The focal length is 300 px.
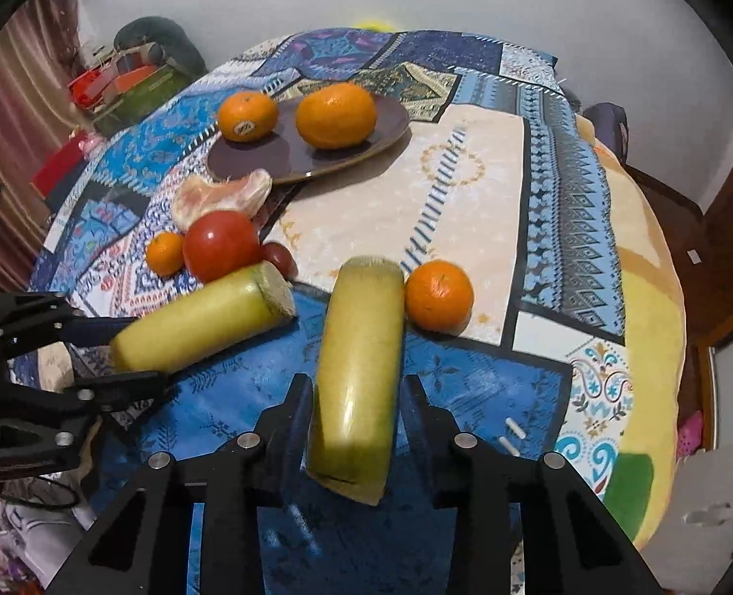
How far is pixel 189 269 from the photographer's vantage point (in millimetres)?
155

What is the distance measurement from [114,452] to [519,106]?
0.525 metres

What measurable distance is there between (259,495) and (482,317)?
139mm

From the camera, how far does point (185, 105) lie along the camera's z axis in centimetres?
34.8

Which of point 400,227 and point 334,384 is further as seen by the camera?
point 400,227

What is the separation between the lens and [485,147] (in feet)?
0.754

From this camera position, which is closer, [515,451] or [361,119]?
[515,451]

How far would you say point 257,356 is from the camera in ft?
0.495

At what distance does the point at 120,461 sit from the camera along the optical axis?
105 millimetres

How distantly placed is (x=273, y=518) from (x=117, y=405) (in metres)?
0.091

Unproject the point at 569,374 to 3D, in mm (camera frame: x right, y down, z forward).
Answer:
(109, 39, 130)

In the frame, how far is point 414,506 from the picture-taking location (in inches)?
4.41

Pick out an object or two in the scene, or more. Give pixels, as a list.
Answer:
- wooden chair [723, 260]

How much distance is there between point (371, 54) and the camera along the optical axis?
1.342 feet

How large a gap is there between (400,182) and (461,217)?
2.13 inches

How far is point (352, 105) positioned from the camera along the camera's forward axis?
7.64 inches

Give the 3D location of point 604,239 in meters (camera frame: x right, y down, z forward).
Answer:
(0.184, -0.047, 0.175)

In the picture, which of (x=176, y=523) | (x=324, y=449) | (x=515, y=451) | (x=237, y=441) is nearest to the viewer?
(x=176, y=523)
